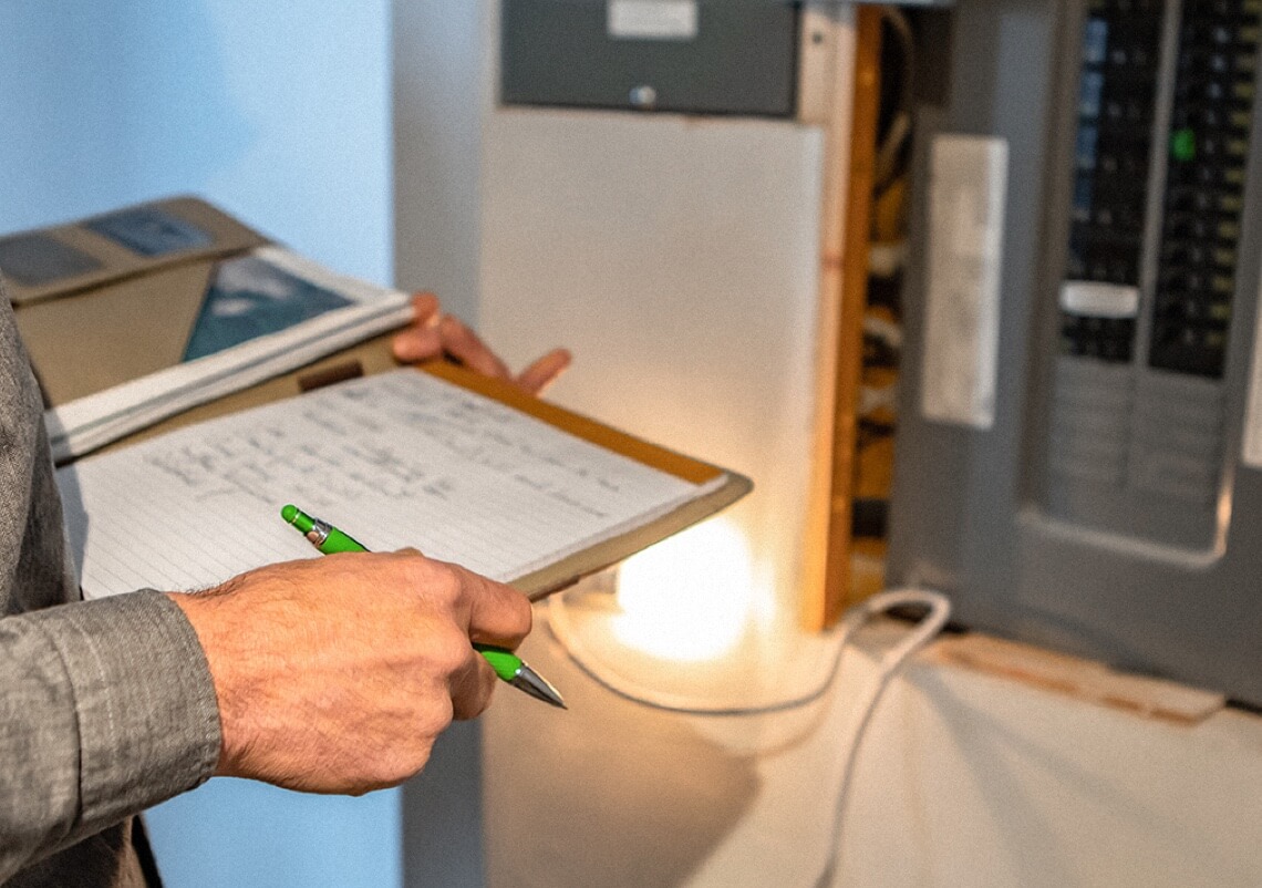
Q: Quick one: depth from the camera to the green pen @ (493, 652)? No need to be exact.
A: 33 inches
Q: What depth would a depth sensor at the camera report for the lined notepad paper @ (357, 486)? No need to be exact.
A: 37 inches
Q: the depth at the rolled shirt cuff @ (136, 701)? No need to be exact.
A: 29 inches
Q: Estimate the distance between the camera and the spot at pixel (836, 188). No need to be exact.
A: 46 inches
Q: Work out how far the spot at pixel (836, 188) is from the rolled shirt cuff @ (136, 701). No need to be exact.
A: 22 inches
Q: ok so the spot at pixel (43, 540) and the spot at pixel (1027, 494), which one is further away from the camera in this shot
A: the spot at pixel (1027, 494)
